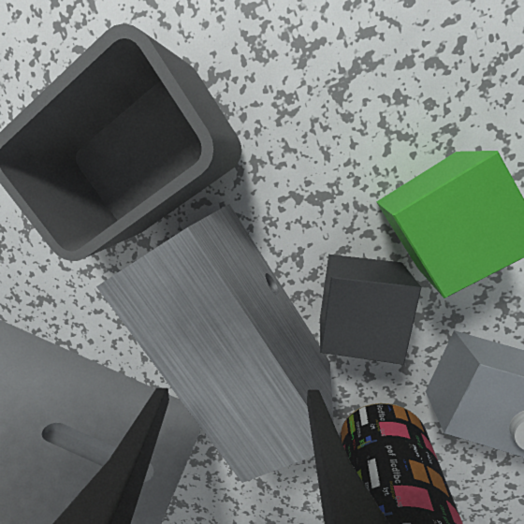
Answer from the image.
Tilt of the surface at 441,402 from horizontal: 90 degrees
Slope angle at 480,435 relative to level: 0 degrees
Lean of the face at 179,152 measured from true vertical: 90 degrees
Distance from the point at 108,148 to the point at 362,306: 7.9 inches
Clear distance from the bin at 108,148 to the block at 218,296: 0.7 inches
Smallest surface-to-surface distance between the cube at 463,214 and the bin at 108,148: 3.7 inches
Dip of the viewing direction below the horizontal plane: 71 degrees
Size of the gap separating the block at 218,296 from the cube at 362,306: 0.4 inches
